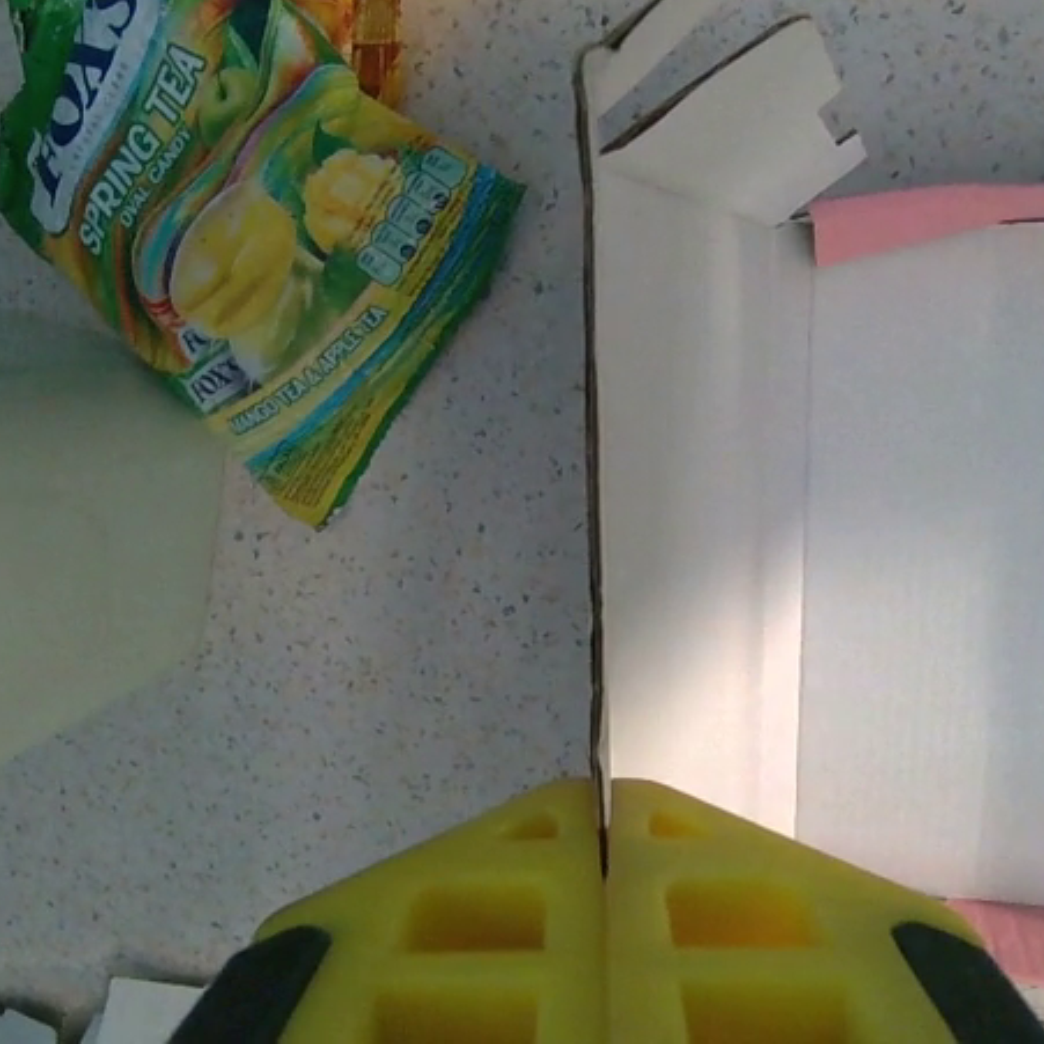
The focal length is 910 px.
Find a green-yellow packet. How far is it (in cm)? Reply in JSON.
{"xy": [285, 246], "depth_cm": 25.3}
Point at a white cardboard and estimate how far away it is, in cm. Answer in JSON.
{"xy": [966, 510], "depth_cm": 24.5}
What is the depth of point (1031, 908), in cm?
26.1
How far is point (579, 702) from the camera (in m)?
0.29
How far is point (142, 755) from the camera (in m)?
0.36
